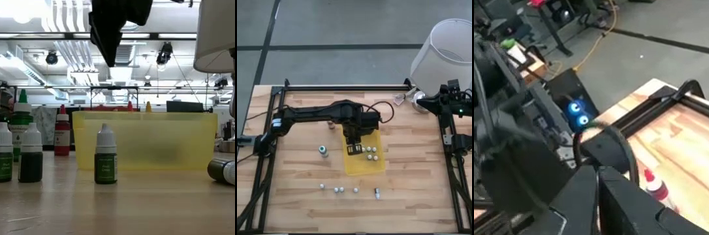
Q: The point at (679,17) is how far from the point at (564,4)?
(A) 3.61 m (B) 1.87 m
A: B
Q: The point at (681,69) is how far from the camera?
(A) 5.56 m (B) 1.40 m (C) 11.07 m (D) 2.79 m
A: D
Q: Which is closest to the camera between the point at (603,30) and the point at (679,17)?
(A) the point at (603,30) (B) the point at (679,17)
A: B
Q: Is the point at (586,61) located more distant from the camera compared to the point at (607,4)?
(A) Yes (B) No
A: B
